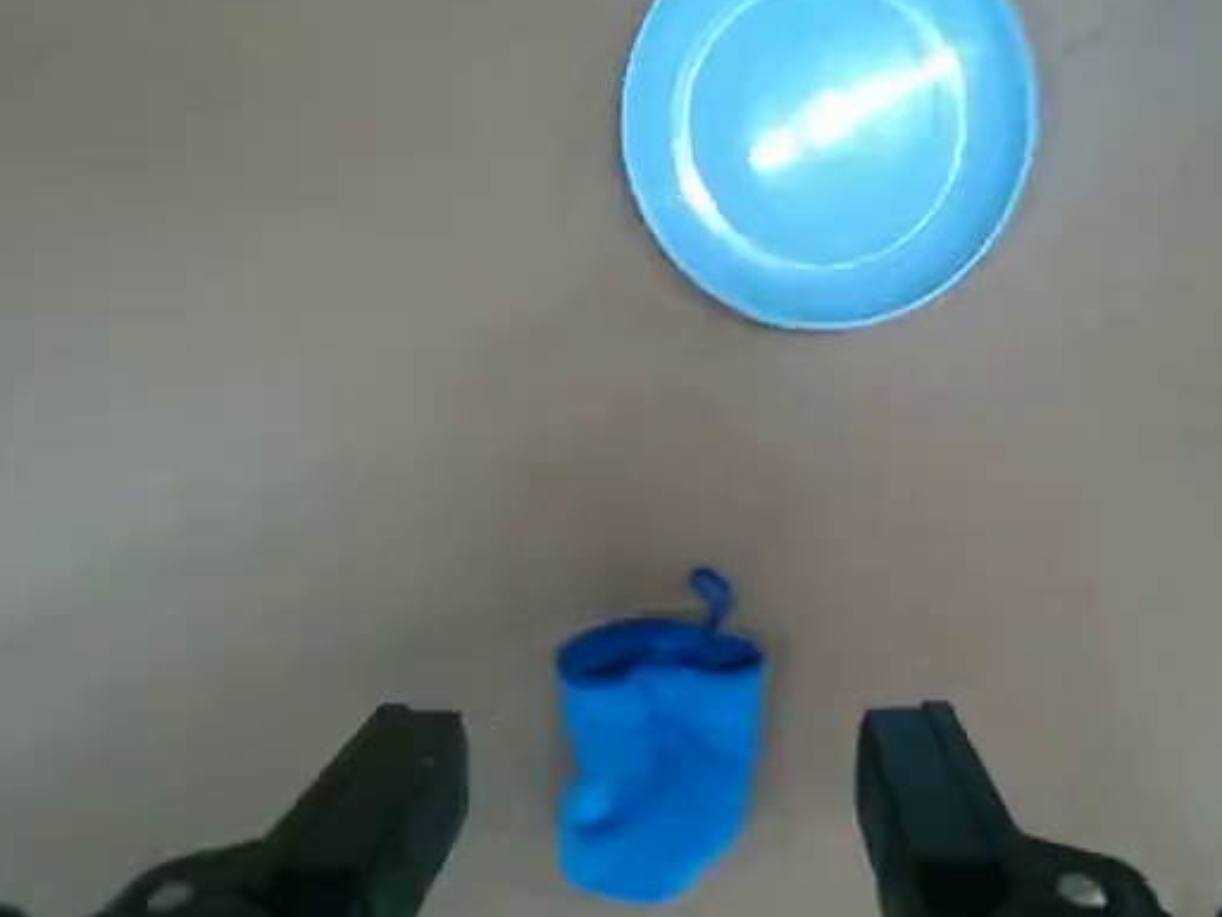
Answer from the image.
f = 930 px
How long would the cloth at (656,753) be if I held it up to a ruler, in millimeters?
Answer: 167 millimeters
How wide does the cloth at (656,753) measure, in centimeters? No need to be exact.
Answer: 11 centimeters
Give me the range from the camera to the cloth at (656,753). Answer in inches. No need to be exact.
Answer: 20 inches
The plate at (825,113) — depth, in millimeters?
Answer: 452 millimeters
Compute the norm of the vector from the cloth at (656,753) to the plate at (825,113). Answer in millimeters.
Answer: 344 millimeters
